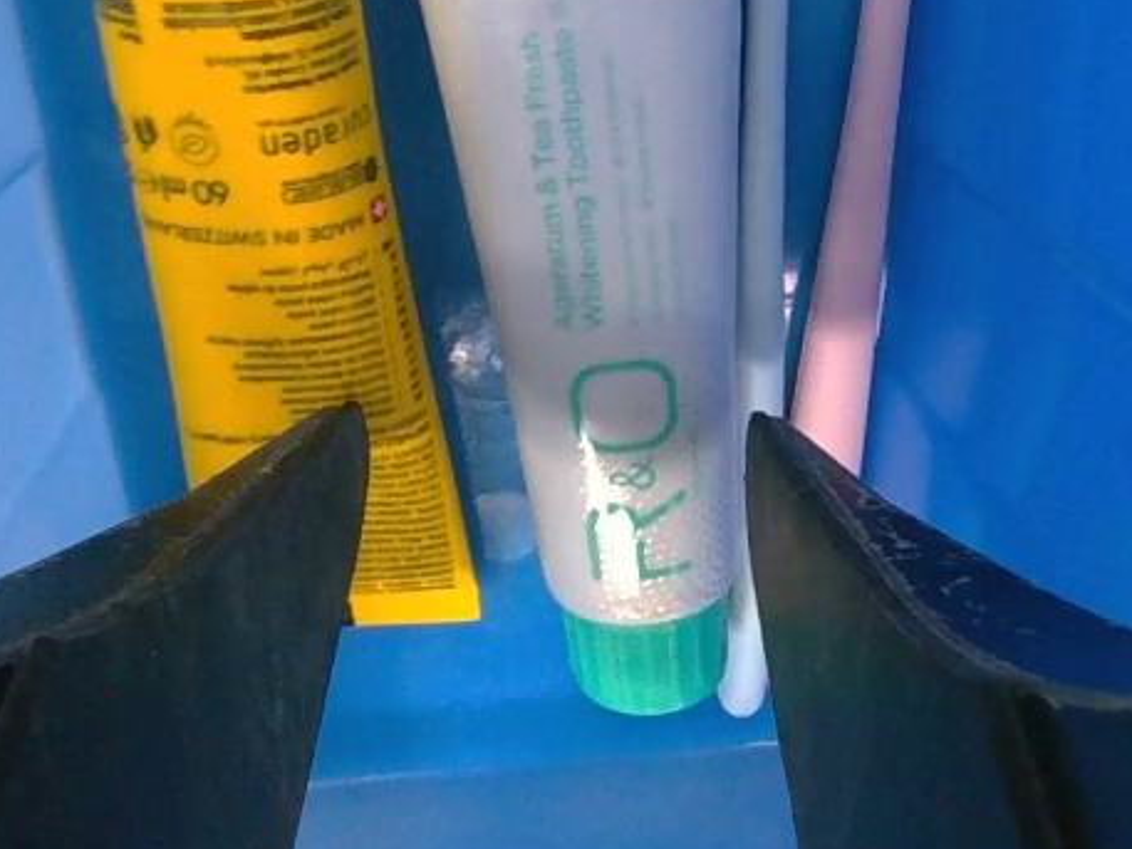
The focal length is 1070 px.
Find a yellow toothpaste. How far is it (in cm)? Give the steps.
Pixel: (256, 129)
Edge pixels: (132, 188), (383, 141)
Size in the image = sqrt((383 - 132)^2 + (188 - 141)^2) = 255 px
Real size ≈ 3.2 cm
Distance = focal length * real size / size in the image = 1070 * 3.2 / 255 = 13.4 cm
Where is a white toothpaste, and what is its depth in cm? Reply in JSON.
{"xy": [603, 204], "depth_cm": 14.0}
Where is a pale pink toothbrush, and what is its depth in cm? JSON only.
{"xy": [858, 154], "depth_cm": 15.9}
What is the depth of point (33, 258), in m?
0.15
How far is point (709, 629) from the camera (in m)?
0.17
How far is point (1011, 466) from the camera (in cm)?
14.2
